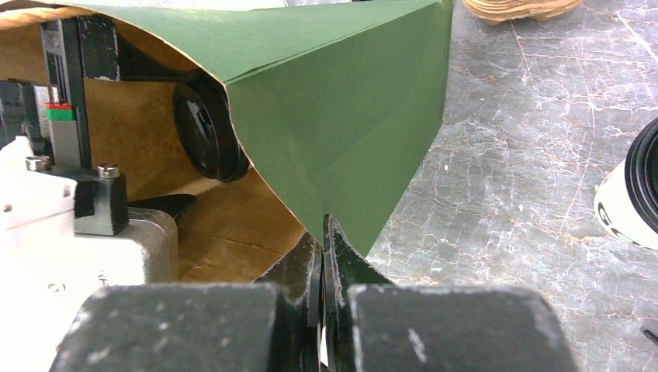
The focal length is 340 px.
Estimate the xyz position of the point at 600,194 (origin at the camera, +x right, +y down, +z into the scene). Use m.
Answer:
(0.207, 0.006, 0.252)

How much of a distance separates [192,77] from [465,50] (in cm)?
26.6

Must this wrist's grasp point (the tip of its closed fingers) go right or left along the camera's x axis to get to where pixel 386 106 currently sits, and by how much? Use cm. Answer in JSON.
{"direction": "right", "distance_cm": 3.5}

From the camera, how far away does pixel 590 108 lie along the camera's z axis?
0.939ft

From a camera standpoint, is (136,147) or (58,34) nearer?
(58,34)

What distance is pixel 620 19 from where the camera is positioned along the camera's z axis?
0.956 ft

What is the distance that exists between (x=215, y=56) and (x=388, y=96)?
0.11m

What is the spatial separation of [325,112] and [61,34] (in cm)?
10.0

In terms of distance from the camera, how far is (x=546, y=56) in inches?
12.10

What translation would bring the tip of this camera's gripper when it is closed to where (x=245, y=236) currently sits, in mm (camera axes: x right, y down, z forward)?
(-53, 16, 73)

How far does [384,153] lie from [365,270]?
12.0 centimetres

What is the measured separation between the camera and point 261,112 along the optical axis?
0.10 meters

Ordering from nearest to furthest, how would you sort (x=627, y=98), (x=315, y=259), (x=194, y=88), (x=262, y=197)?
(x=315, y=259) < (x=194, y=88) < (x=262, y=197) < (x=627, y=98)

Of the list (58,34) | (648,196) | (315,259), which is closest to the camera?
(315,259)

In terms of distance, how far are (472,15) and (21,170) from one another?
38.1cm

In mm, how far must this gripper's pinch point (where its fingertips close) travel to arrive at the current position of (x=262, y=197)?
108

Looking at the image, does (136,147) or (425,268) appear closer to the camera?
(136,147)

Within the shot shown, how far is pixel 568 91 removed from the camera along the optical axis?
0.29 metres

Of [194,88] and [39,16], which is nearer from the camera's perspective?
[39,16]

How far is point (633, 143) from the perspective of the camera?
0.18 meters

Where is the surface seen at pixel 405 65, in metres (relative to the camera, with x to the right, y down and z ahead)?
(0.047, -0.074, 0.203)

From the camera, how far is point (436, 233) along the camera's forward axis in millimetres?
313

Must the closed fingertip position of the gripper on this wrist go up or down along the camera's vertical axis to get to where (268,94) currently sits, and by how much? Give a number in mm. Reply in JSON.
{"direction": "up", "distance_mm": 46}

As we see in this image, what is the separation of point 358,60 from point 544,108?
0.768 ft

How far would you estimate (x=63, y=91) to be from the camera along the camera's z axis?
124 mm

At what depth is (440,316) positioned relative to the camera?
0.03m

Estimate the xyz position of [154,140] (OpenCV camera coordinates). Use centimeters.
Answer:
(-12.5, -3.4, 24.2)
